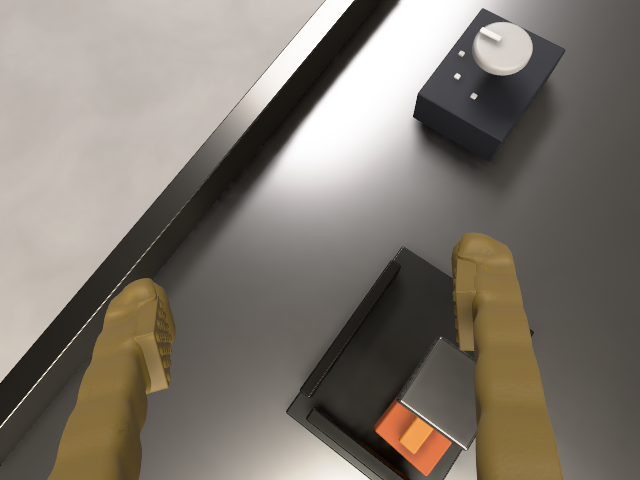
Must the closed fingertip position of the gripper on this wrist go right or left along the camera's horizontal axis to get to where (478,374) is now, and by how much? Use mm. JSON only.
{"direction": "right", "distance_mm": 35}

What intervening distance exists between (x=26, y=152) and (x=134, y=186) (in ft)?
1.319

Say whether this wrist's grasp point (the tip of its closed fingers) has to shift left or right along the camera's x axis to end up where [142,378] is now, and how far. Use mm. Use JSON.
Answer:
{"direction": "left", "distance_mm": 45}

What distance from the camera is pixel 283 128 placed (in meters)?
0.565

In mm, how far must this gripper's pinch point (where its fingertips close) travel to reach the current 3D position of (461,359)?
125

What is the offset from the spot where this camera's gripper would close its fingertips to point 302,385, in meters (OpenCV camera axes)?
(-0.013, 0.115, 0.273)

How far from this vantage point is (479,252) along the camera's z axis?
152 mm

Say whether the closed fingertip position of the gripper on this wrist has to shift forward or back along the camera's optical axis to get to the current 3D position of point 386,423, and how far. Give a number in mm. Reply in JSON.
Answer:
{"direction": "forward", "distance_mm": 245}

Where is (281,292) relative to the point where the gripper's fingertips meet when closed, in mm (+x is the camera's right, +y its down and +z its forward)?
(-36, 37, 337)

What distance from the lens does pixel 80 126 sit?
163.6cm

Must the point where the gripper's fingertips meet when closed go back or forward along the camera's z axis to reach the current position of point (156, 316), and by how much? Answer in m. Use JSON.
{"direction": "back", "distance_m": 0.026}

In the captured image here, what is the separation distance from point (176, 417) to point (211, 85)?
54.06 inches

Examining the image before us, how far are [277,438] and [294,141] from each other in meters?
0.314

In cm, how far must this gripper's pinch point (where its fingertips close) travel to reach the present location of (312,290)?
33.7

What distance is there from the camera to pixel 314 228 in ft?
1.730

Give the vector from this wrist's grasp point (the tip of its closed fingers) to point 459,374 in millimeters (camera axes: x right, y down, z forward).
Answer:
(76, 53, 85)

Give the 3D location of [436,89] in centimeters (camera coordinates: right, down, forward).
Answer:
(12.1, -15.6, 51.2)

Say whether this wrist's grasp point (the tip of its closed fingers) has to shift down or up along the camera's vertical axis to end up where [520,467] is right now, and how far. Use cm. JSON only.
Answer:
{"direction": "down", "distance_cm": 1.7}

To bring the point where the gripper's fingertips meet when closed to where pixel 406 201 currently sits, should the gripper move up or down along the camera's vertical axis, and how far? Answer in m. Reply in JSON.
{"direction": "up", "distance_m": 0.058}

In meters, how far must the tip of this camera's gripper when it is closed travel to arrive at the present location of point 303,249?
0.349
